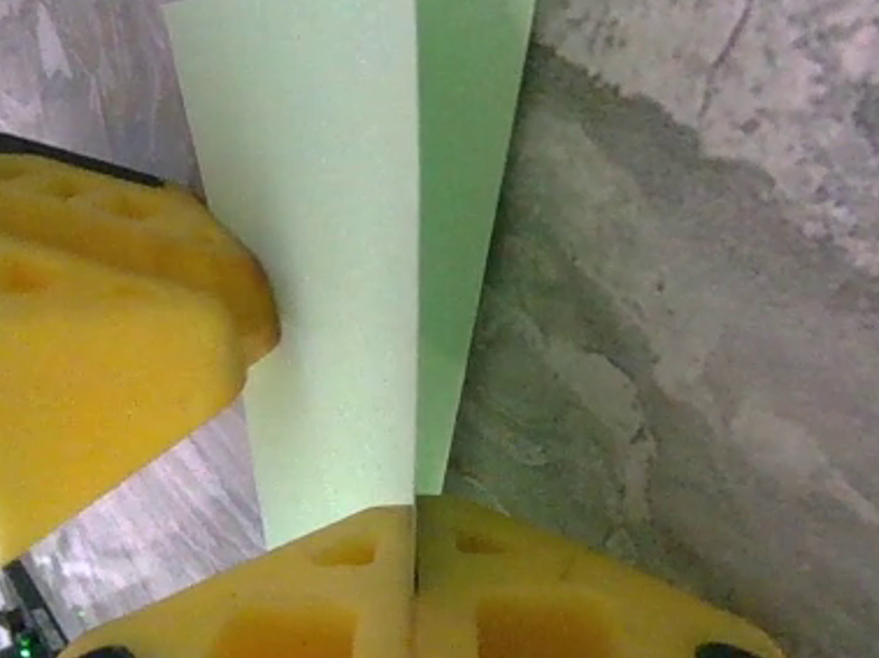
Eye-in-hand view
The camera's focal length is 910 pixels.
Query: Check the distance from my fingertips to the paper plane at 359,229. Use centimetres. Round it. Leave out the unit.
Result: 4
